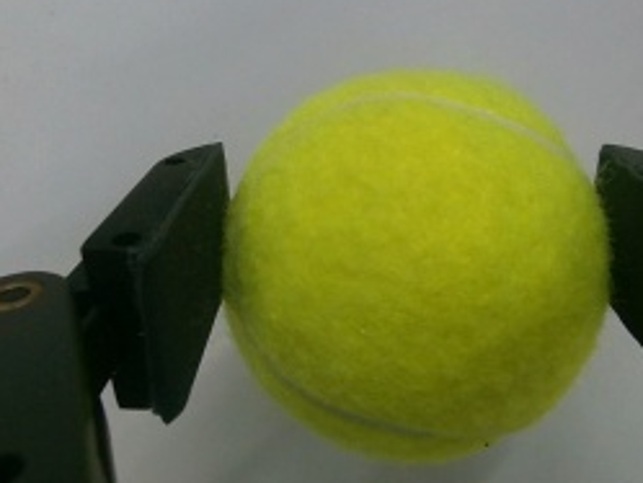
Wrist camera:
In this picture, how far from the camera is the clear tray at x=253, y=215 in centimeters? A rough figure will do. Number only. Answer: Clear tray not found.
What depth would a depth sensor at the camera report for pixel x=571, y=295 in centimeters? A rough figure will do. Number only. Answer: 9
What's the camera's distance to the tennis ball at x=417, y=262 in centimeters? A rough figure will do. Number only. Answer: 8
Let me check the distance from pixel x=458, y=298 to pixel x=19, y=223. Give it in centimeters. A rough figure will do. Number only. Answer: 13
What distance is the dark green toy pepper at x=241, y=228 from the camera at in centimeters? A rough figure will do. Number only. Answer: No dark green toy pepper visible.
